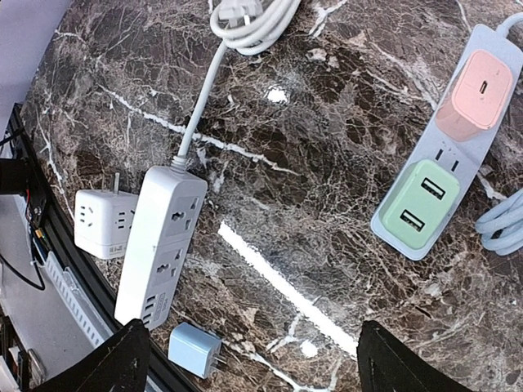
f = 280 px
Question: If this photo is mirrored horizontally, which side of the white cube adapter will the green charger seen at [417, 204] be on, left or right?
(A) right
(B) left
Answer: B

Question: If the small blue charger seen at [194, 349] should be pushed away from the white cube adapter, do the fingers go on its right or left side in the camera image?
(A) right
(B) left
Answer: B

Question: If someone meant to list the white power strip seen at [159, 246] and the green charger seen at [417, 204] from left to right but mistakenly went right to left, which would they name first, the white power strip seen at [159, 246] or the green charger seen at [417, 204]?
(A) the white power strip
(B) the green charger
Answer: B

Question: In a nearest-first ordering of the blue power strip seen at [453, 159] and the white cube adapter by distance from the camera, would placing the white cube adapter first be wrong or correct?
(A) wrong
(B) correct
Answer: A

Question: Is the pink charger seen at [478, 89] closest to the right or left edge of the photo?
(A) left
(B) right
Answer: B

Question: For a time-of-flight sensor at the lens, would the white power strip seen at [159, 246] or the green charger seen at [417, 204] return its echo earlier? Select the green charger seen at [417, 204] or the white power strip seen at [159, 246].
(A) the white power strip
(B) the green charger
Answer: B

